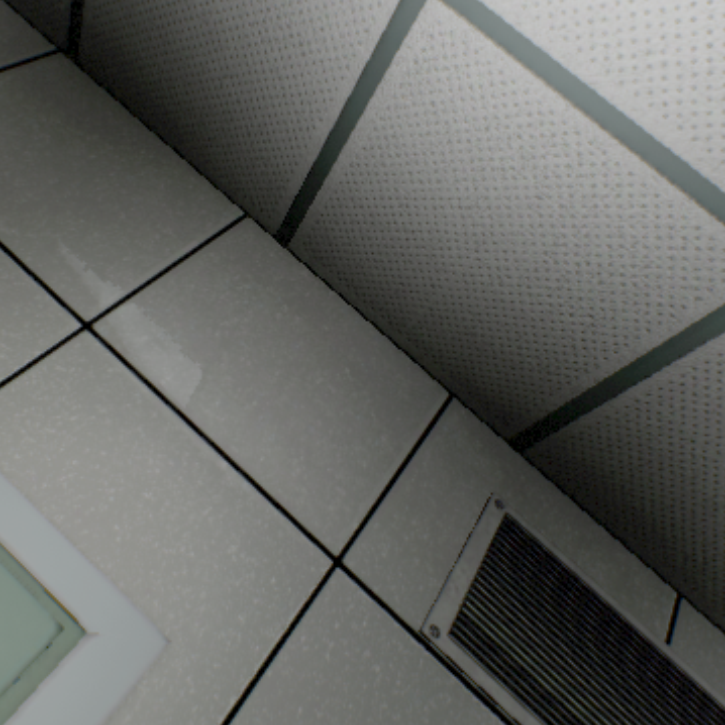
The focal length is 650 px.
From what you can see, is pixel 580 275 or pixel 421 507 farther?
pixel 421 507

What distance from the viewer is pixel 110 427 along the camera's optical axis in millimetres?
1617

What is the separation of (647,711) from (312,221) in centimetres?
166

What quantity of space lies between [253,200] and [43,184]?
2.14 ft

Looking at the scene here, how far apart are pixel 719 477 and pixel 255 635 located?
4.11 ft

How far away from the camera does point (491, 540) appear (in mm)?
1960

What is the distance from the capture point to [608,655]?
195cm

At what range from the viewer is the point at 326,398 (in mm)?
1947

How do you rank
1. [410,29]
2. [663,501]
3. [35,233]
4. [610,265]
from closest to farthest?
[410,29]
[610,265]
[35,233]
[663,501]

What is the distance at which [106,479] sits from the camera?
5.11 feet

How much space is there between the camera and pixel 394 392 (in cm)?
207

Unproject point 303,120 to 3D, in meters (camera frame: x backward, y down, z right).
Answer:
(-1.77, -0.70, -0.17)

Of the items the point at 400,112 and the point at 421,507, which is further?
the point at 421,507

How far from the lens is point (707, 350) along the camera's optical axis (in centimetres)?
161

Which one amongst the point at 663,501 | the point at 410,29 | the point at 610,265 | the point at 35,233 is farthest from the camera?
the point at 663,501

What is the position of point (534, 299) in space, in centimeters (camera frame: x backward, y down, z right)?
(-176, -18, 45)

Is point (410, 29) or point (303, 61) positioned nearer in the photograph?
point (410, 29)

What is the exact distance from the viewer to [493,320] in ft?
6.15

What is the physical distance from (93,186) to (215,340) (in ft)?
2.10

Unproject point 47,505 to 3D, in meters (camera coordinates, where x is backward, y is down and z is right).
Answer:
(-1.47, 0.33, -0.73)

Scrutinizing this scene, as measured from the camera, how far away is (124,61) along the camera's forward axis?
199 centimetres

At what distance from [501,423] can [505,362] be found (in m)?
0.25

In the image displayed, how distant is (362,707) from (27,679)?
0.74 metres
